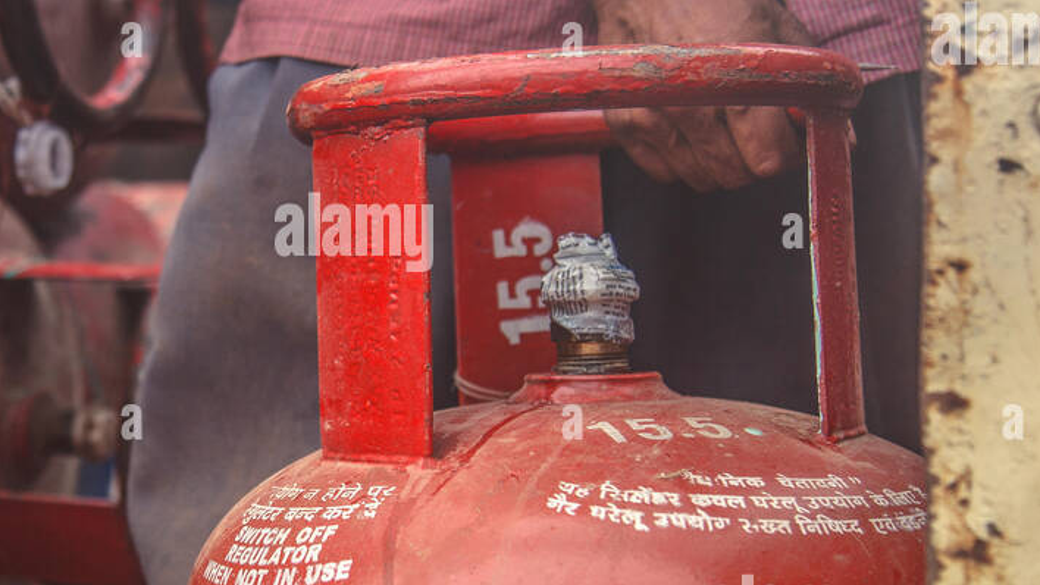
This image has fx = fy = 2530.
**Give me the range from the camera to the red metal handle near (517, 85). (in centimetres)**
103.5 centimeters

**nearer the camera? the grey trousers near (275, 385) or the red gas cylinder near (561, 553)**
the red gas cylinder

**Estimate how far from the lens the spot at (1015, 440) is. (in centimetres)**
88.9 centimeters

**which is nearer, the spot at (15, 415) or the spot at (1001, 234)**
the spot at (1001, 234)

